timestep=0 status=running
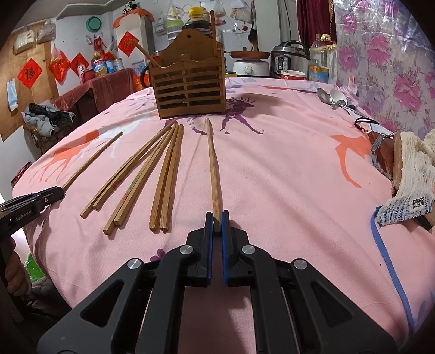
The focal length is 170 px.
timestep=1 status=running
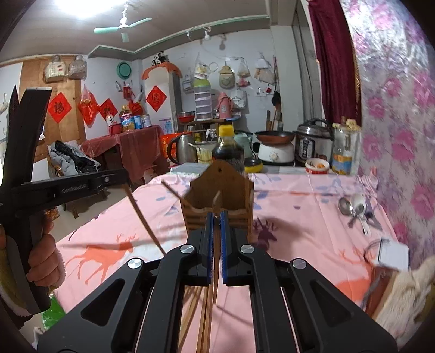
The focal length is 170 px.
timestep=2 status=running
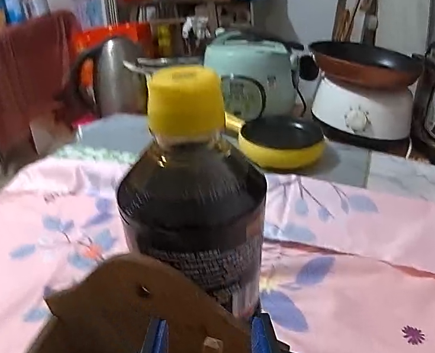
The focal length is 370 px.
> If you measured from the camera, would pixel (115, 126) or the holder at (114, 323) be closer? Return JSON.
{"value": "holder at (114, 323)"}
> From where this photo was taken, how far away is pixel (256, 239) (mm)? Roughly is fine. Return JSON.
{"value_mm": 174}
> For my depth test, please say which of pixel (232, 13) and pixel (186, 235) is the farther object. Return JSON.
{"value": "pixel (232, 13)"}
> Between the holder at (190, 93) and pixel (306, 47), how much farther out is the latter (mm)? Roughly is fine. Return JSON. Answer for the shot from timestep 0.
{"value_mm": 376}
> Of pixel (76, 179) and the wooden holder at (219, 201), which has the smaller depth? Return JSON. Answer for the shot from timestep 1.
{"value": "pixel (76, 179)"}
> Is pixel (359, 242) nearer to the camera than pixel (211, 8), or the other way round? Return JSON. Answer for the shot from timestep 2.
{"value": "pixel (359, 242)"}
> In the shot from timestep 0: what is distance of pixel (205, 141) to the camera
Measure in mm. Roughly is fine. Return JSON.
{"value_mm": 229}
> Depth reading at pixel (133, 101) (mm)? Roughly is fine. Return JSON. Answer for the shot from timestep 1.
{"value_mm": 2689}
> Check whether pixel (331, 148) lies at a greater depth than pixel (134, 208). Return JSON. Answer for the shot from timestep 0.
{"value": true}
